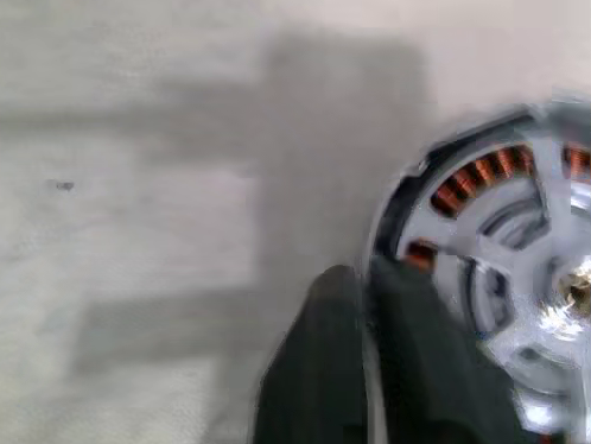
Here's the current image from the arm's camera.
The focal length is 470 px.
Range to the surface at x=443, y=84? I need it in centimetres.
~15.2 centimetres
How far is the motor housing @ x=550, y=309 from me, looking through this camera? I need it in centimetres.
~10.5 centimetres
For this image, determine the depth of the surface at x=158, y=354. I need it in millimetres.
~113 millimetres
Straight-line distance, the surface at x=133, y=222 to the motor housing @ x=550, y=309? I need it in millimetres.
~103 millimetres
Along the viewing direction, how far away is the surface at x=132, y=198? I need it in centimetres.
~12.2 centimetres
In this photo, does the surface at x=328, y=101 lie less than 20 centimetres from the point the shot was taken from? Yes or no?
yes
